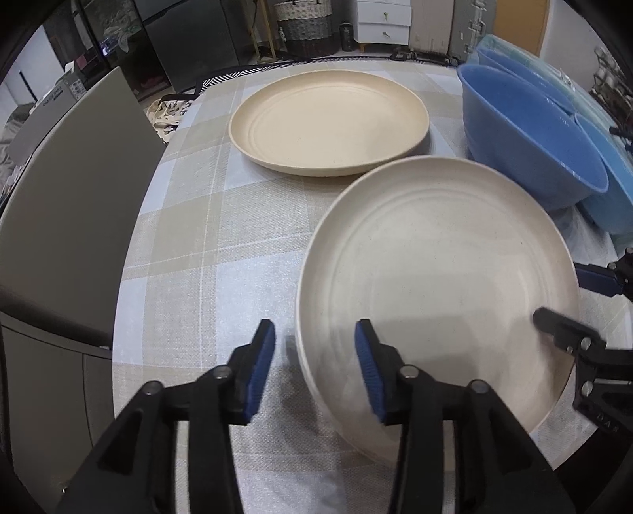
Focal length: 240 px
Question: I want to know how far the counter at pixel (190, 245) is from the camera. Measure in centimetres.
Answer: Approx. 17.9 centimetres.

Question: Are the camera and the white plate at pixel (439, 285) separated by more than 6 centimetres? Yes or no?
Answer: Yes.

Question: Depth-wise, which is further back, the point at (213, 153) or the point at (288, 225)?
Answer: The point at (213, 153).

Question: what depth is the beige plate at pixel (328, 123) at
Measure in centimetres.
Answer: Approx. 22.4 centimetres.

Question: Is the point at (237, 371) less than 16 centimetres away from where the picture was taken? Yes or no?
Answer: Yes.

